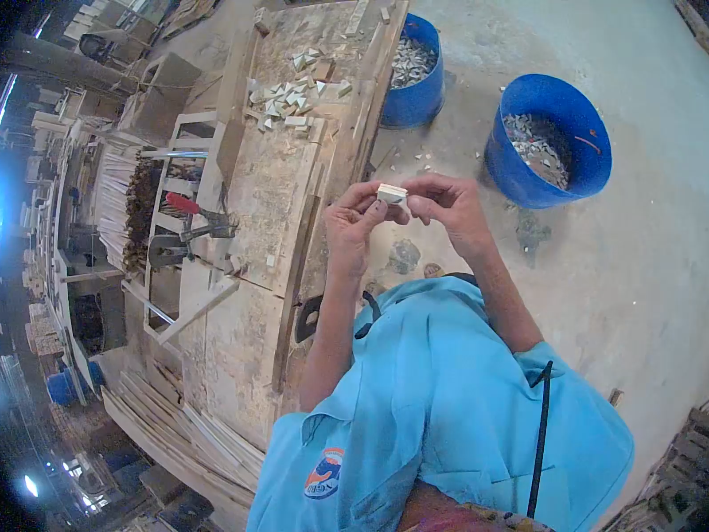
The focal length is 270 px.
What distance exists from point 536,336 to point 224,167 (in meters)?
0.867

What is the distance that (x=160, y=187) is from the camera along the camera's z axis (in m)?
1.130

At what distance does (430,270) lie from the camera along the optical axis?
1.437 m

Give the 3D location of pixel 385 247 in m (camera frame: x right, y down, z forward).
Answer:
(0.172, -0.102, 1.534)

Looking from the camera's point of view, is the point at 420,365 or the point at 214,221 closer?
the point at 420,365

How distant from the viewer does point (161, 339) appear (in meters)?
0.927

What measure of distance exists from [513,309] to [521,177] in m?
1.282

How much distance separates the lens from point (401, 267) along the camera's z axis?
146.9 cm

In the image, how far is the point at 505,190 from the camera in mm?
1316

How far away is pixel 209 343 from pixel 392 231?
115.0cm

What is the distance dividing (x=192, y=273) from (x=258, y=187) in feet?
1.313

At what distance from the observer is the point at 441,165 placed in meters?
1.365

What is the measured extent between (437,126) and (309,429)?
162.6 centimetres

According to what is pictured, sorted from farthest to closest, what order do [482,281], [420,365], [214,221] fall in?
[214,221] > [482,281] > [420,365]

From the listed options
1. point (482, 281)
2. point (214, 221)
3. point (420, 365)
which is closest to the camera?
point (420, 365)

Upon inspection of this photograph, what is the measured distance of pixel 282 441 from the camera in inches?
12.64

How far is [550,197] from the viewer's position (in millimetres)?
1231

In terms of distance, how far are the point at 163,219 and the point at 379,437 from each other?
145.2cm

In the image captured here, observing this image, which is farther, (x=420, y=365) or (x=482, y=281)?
(x=482, y=281)

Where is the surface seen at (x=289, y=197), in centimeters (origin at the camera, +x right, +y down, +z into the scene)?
(-17.2, -17.8, 68.9)

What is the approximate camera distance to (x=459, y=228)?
0.302 meters

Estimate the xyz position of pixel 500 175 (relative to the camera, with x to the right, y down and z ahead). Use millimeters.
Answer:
(805, -499, 1295)
